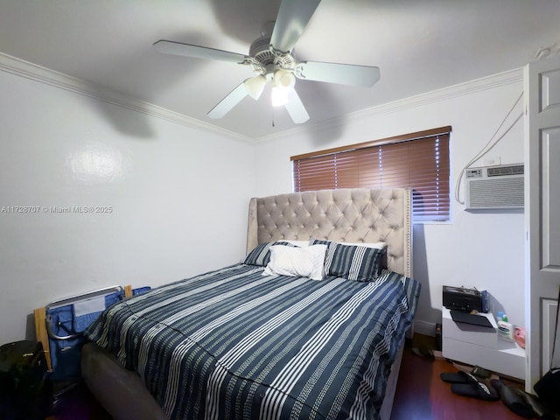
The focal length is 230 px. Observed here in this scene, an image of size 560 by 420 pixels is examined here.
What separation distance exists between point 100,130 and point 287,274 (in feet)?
6.66

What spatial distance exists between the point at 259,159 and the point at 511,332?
310cm

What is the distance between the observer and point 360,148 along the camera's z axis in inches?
101

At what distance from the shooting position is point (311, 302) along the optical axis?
4.85 ft

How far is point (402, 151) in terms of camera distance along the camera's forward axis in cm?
234

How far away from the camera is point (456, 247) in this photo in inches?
81.4

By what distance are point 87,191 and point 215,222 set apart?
1.26 meters

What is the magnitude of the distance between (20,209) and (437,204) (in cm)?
332

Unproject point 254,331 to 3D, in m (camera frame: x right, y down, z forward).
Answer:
(-0.12, 0.58, 1.11)

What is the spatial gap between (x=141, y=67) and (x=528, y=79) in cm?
256

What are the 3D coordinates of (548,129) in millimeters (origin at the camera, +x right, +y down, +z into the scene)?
(1603, -478, 1377)

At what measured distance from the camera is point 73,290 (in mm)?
1793

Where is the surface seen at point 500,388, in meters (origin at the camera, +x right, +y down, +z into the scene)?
(1.46, 1.19, 1.53)

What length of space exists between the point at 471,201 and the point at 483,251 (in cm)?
44

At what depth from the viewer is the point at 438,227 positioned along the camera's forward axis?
2.15 metres

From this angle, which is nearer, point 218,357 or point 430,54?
point 218,357

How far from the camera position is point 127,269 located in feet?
6.78

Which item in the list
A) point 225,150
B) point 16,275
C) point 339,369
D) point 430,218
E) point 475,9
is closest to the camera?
point 339,369

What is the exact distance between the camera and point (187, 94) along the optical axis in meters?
2.06

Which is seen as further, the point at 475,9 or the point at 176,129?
the point at 176,129

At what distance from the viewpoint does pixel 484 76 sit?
1.86 m

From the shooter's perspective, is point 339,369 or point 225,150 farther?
point 225,150

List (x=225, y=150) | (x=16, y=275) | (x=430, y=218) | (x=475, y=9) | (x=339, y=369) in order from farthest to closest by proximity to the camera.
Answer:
(x=225, y=150), (x=430, y=218), (x=16, y=275), (x=475, y=9), (x=339, y=369)
